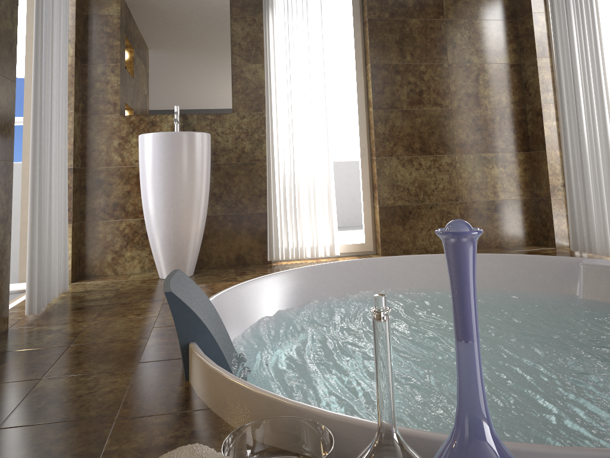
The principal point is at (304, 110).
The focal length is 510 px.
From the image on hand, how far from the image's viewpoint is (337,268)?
2.28 m

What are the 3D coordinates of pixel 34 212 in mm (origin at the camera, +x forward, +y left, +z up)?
(2398, 1261, -472)

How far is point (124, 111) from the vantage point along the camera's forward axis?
356 cm

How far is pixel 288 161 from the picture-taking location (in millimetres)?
3668

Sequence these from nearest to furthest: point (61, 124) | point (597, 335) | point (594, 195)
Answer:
point (597, 335), point (61, 124), point (594, 195)

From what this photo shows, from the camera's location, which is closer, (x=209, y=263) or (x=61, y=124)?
(x=61, y=124)

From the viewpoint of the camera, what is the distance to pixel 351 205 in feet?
20.9

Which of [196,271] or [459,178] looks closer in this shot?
[196,271]

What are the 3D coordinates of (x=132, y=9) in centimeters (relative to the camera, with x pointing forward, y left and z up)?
(366, 123, 71)

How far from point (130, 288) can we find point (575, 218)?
2.90 meters

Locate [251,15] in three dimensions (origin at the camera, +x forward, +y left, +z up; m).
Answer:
(3.81, 0.40, 0.70)

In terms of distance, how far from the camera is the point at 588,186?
3.37m

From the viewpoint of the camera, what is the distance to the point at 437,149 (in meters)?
3.93

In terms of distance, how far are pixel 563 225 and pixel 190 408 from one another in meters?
3.48

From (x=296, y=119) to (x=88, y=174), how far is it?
147cm

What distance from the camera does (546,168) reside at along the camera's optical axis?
3.87 meters

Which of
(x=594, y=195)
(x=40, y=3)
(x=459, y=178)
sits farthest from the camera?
(x=459, y=178)

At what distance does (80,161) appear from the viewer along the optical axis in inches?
136

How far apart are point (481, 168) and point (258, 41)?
1.96m

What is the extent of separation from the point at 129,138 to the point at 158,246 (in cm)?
81

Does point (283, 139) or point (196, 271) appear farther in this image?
point (283, 139)

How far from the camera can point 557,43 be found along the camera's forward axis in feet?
12.0

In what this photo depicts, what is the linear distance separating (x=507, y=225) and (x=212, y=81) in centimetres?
248
